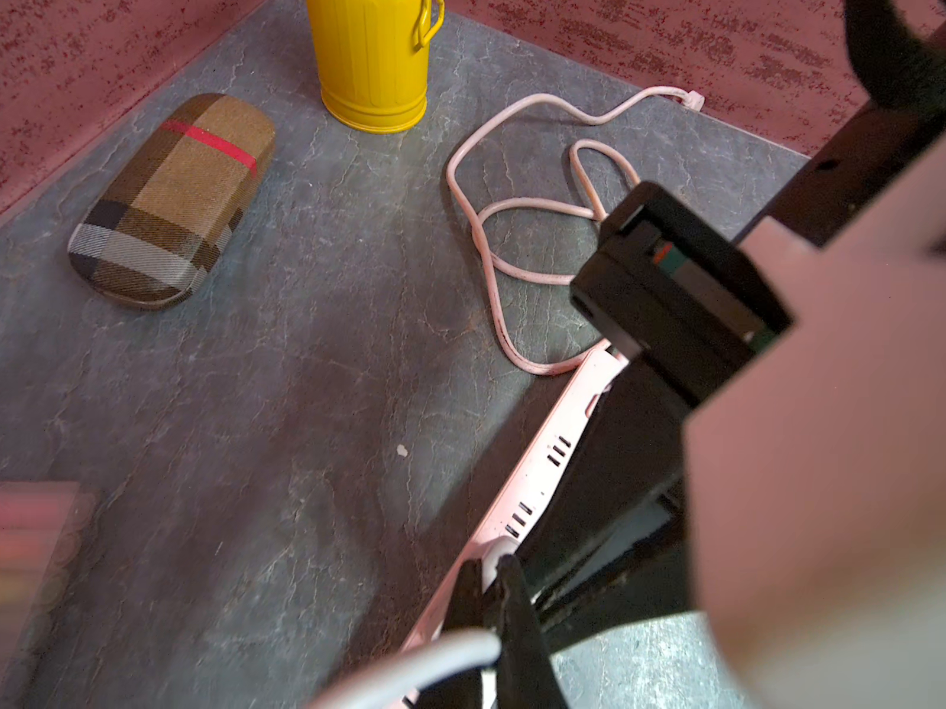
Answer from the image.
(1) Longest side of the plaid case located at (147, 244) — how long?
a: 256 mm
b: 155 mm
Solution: b
